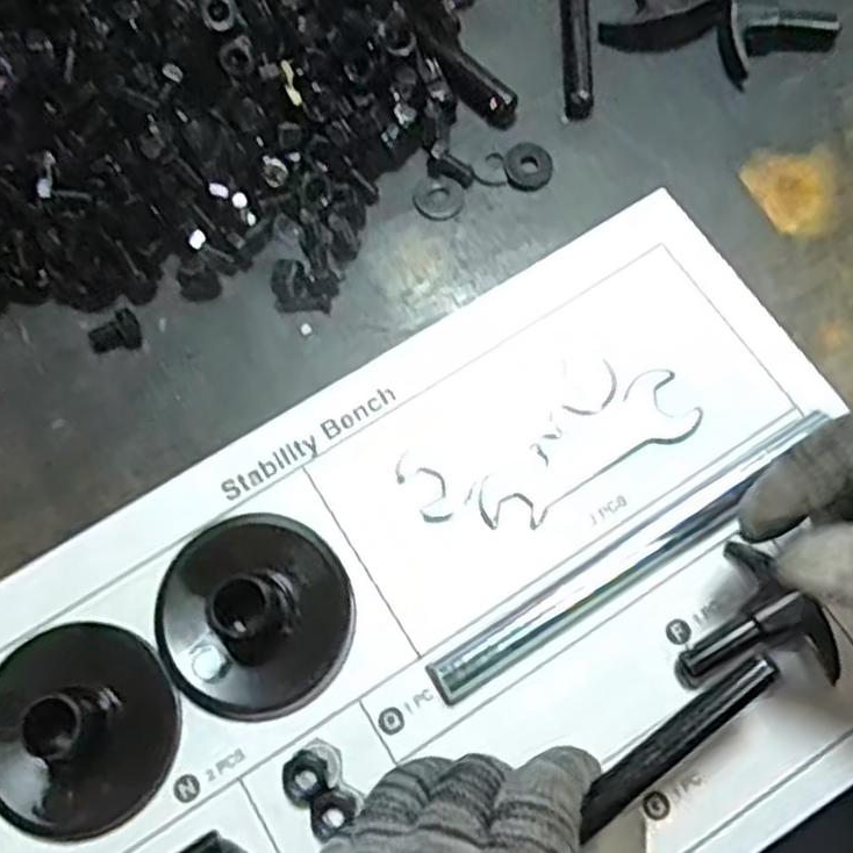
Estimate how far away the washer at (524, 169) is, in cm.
38.4
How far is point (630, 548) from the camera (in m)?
0.325
